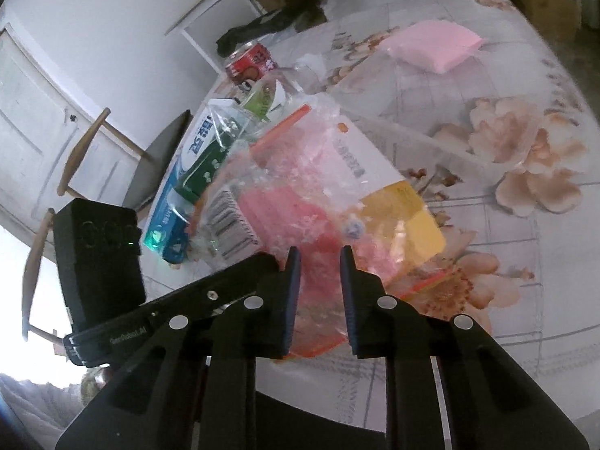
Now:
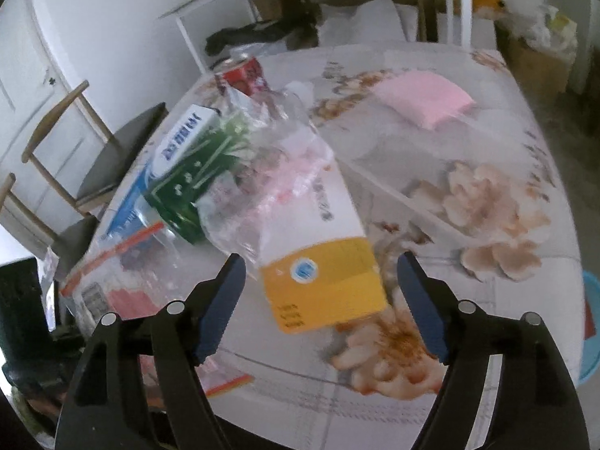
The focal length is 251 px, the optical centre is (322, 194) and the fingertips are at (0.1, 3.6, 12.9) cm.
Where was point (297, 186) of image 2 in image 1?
[321, 151]
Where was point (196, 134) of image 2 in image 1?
[219, 123]
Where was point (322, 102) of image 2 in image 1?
[335, 71]
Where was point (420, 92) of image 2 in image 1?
[428, 40]
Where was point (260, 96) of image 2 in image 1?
[272, 75]
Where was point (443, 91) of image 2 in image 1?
[451, 35]
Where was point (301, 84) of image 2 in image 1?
[311, 56]
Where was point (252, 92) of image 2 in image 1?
[264, 74]
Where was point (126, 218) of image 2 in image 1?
[164, 216]
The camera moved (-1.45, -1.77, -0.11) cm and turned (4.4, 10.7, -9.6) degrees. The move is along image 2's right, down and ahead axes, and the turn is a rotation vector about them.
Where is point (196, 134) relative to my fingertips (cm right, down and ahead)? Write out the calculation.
In image 1: (219, 123)
Lens distortion: too large to triangulate
Estimated depth ≈ 24.0 cm
Right of the camera ≈ -13.5 cm
Down from the camera ≈ -6.5 cm
From the fingertips = (right, down, depth) − fingertips = (-13.5, -6.5, 24.0) − (0.1, 3.6, 12.9) = (-13.6, -10.1, 11.1) cm
Is that point where the fingertips would close? no
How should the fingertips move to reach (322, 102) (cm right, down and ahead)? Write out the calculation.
In image 1: (335, 71)
Lens distortion: too large to triangulate
Estimated depth ≈ 32.3 cm
Right of the camera ≈ 0.0 cm
Down from the camera ≈ -12.4 cm
From the fingertips = (right, down, depth) − fingertips = (0.0, -12.4, 32.3) − (0.1, 3.6, 12.9) = (-0.1, -16.0, 19.4) cm
Is that point where the fingertips would close? no
